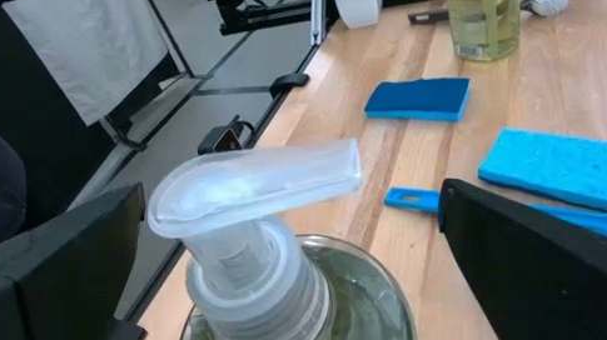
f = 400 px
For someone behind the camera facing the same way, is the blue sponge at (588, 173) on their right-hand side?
yes
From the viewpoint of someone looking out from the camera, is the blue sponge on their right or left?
right
